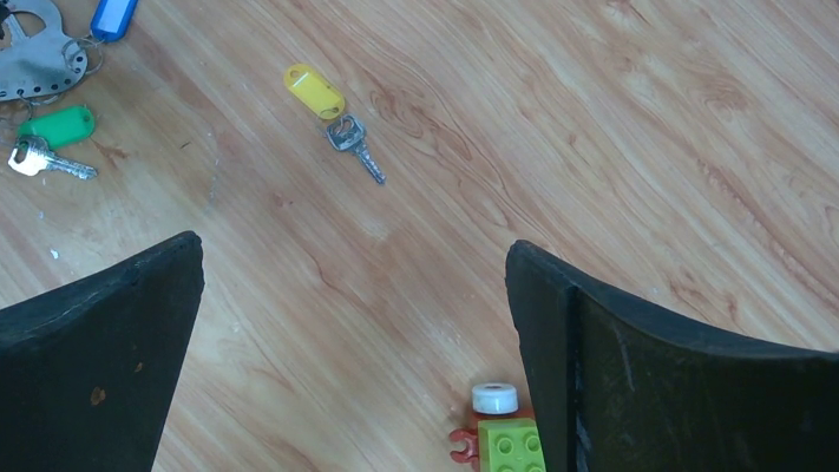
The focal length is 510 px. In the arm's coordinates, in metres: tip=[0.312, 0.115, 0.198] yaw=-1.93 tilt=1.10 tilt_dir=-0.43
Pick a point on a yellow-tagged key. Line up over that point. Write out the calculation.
Yellow-tagged key: pixel (314, 91)
Spot straight below the gripper: (327, 274)
Gap right in the picture ≈ -0.012 m
Gap up in the picture ≈ 0.122 m
Picture right, in the arm's axes = (cos(yaw), sin(yaw)) = (cos(-1.93), sin(-1.93)) = (-0.352, -0.936)
Picture up, in the arm's axes = (-sin(yaw), cos(yaw)) = (0.936, -0.352)
Move = gap right × picture right + gap up × picture up = -0.012 × (-0.352, -0.936) + 0.122 × (0.936, -0.352) = (0.118, -0.032) m
Target = tip + move = (0.312, 0.115) + (0.118, -0.032) = (0.430, 0.083) m
Length of the move = √(0.118² + (-0.032)²) = 0.122 m
Lined up before the move (within 0.02 m)? 0.122 ≥ 0.02, so no
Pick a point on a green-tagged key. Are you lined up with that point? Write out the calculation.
Green-tagged key: pixel (64, 126)
Spot straight below the gripper: (327, 274)
Gap right in the picture ≈ -0.170 m
Gap up in the picture ≈ 0.091 m
Picture right, in the arm's axes = (cos(yaw), sin(yaw)) = (cos(-1.93), sin(-1.93)) = (-0.352, -0.936)
Picture up, in the arm's axes = (-sin(yaw), cos(yaw)) = (0.936, -0.352)
Move = gap right × picture right + gap up × picture up = -0.170 × (-0.352, -0.936) + 0.091 × (0.936, -0.352) = (0.145, 0.127) m
Target = tip + move = (0.312, 0.115) + (0.145, 0.127) = (0.457, 0.242) m
Length of the move = √(0.145² + 0.127²) = 0.193 m
Lined up (within 0.02 m)? 0.193 ≥ 0.02, so no
